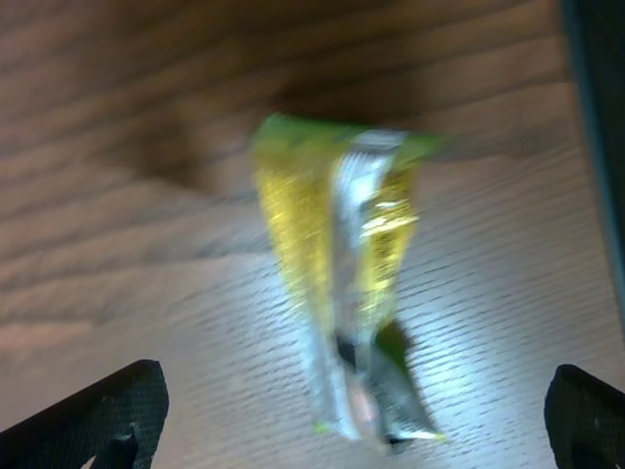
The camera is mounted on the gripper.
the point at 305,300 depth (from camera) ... 5.2 inches
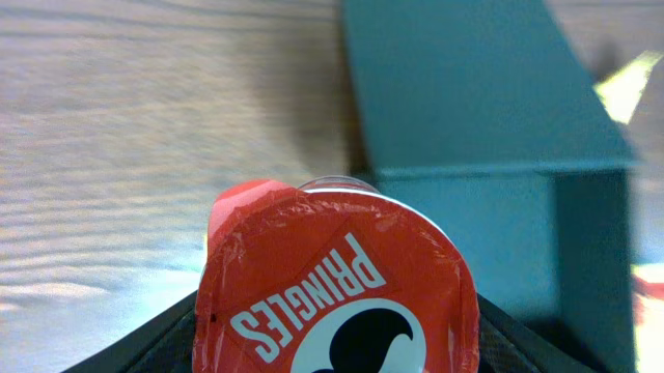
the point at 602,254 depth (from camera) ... 10.4 inches
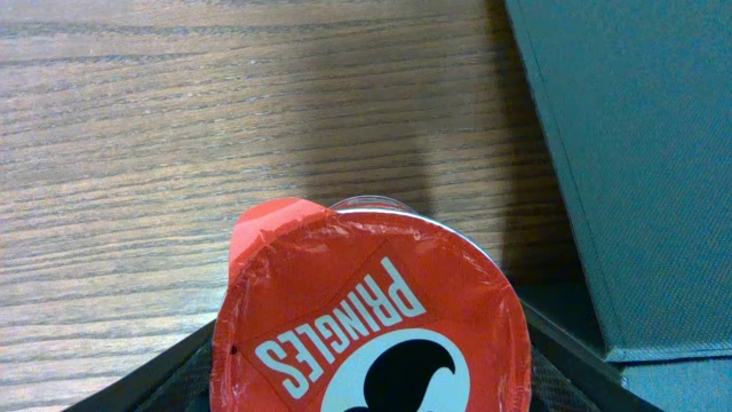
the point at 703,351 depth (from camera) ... 3.9 inches
